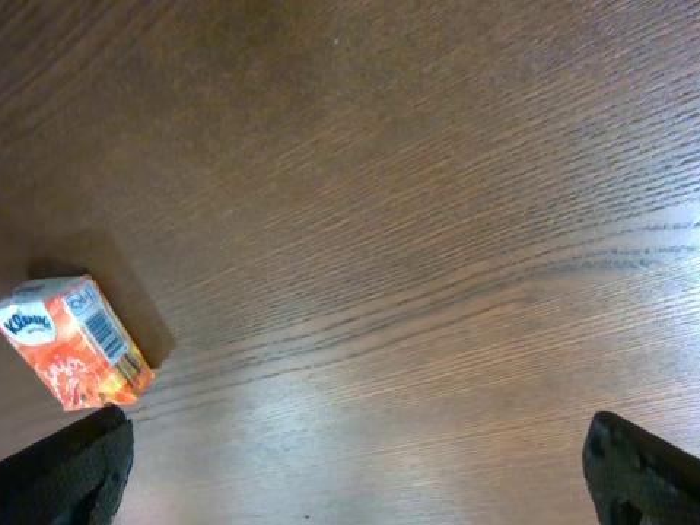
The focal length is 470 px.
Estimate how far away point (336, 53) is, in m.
0.169
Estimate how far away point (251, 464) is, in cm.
31.1
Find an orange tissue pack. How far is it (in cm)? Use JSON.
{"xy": [57, 321], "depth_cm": 24.0}
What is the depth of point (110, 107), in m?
0.199
